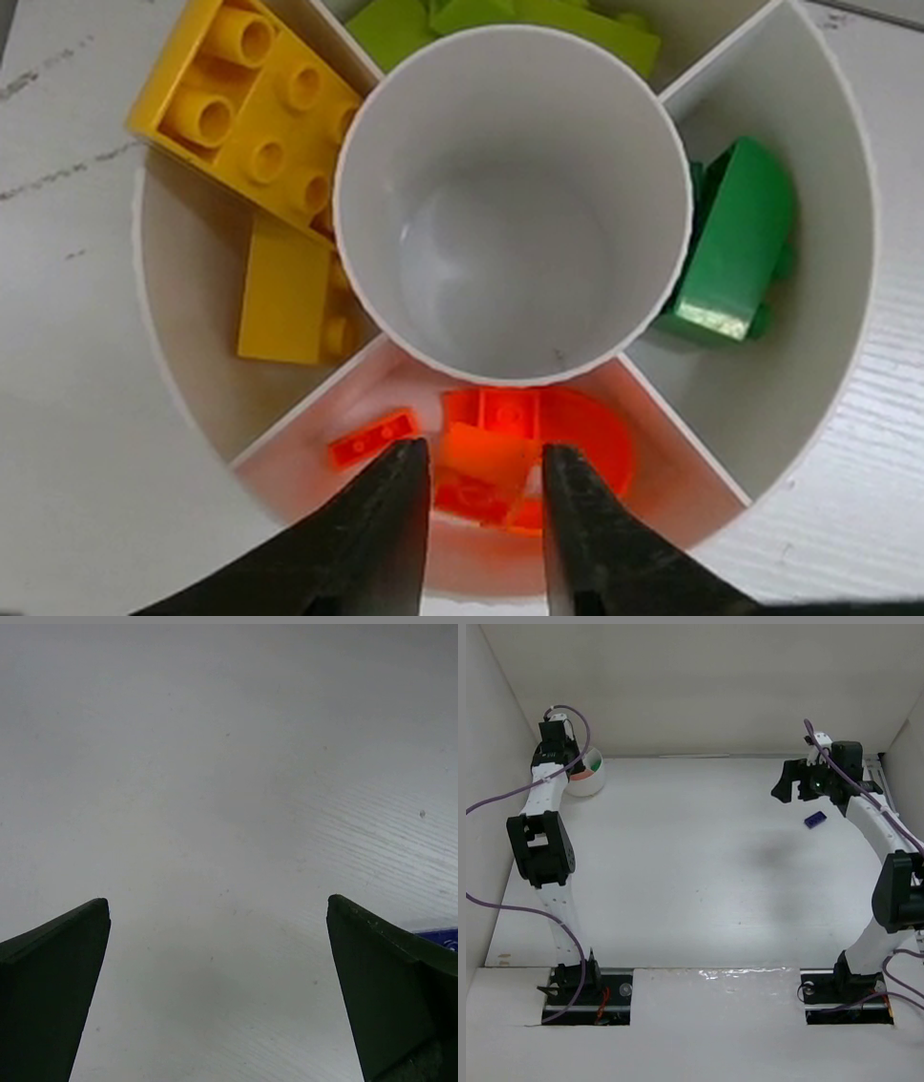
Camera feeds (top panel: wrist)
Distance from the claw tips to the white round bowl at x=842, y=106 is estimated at 0.103 metres.
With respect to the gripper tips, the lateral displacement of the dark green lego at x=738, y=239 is 0.060 metres to the right.
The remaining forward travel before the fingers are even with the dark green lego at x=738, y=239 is 0.073 metres.
